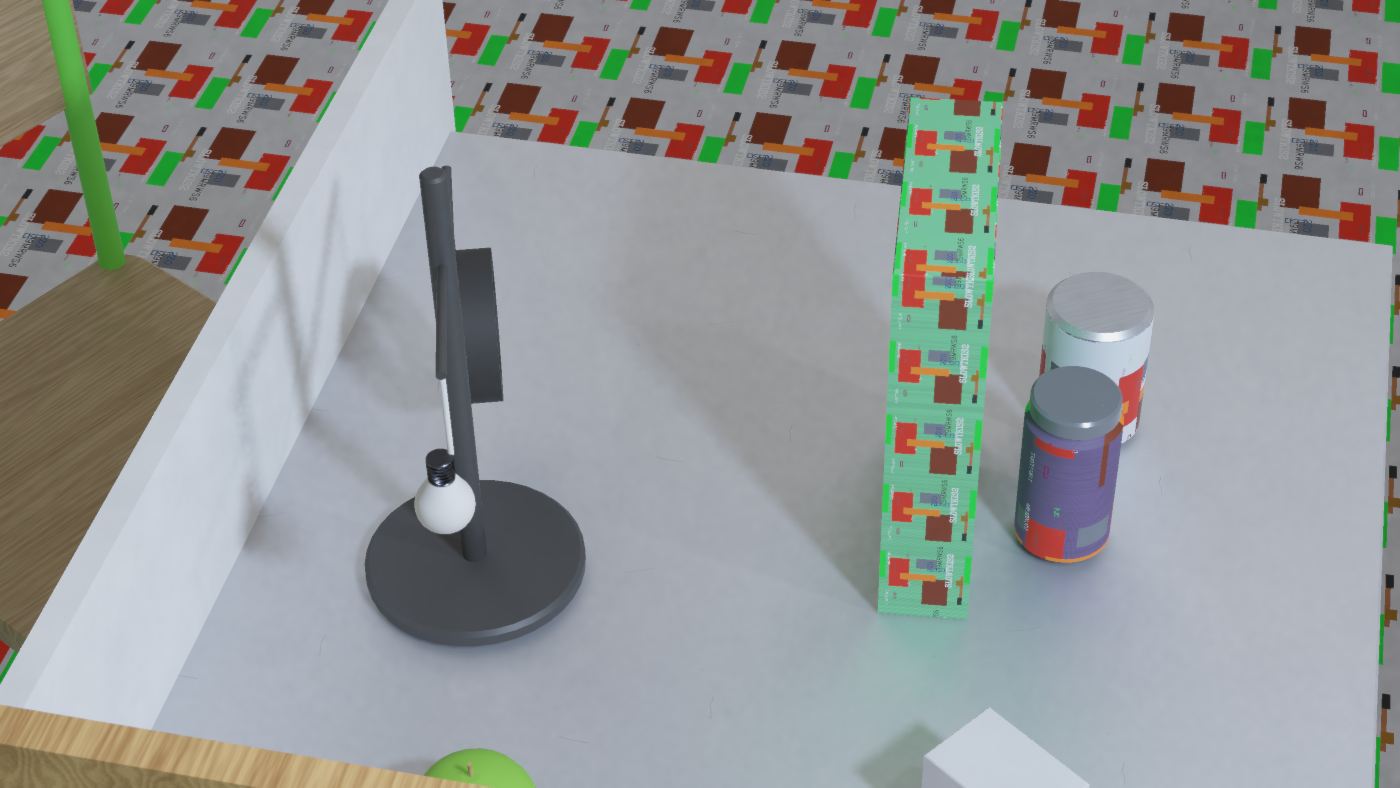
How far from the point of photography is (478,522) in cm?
166.9

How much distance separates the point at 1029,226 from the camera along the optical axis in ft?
6.47

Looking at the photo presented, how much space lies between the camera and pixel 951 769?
58.03 inches

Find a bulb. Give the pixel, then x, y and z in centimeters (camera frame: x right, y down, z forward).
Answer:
(443,496), at (-15.2, 6.1, 148.5)

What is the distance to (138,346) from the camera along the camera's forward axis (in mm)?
2592

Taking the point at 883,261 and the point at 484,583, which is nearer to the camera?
the point at 484,583

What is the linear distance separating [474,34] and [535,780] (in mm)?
2400

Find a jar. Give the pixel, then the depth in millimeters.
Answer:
[1069,464], 1632 millimeters

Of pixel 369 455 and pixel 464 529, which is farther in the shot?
pixel 369 455

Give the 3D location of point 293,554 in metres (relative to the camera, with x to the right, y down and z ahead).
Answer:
(-0.278, 0.110, 1.720)

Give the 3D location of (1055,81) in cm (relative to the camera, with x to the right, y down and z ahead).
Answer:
(52.4, -46.1, 370.6)

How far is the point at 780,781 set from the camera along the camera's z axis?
61.63 inches

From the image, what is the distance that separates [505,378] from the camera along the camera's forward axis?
185.0 cm

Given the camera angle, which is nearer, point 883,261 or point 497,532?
point 497,532

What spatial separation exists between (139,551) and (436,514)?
200mm

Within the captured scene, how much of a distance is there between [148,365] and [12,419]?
14.7 cm

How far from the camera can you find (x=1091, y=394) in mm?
1634

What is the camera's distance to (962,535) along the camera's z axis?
1611 millimetres

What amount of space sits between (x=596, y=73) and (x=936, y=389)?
2281 millimetres
